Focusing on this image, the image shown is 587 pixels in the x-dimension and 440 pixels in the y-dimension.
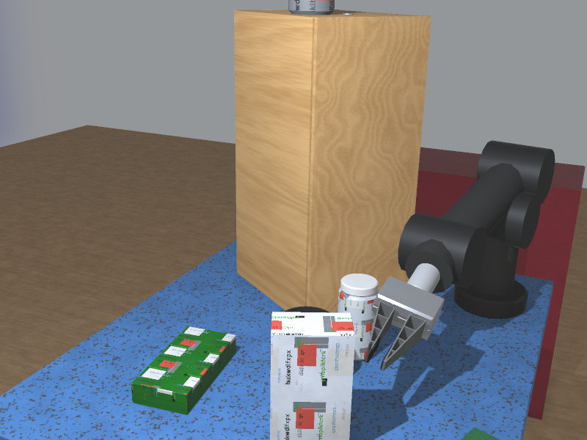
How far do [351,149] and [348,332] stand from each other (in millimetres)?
396

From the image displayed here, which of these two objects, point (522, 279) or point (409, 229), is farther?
point (522, 279)

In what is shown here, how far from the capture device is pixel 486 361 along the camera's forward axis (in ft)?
3.527

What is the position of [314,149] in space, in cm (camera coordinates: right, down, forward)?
(3.4, -11.4, 106.4)

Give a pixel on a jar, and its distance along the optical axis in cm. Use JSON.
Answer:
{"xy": [359, 306], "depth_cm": 102.8}

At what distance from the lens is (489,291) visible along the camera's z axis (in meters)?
1.225

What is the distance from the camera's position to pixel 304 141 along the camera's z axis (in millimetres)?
1076

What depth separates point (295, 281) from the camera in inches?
46.42

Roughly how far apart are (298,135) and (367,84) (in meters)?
0.140

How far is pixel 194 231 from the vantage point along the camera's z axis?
3959 mm

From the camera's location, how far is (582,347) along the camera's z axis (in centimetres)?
275.7

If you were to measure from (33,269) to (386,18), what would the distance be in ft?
9.275

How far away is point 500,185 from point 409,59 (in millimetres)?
271

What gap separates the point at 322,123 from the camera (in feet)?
3.470

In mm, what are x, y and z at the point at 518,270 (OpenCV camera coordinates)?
(736, 164, 2157)

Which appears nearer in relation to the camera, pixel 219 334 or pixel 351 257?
pixel 219 334

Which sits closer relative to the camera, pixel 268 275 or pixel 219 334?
pixel 219 334

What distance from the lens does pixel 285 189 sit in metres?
1.154
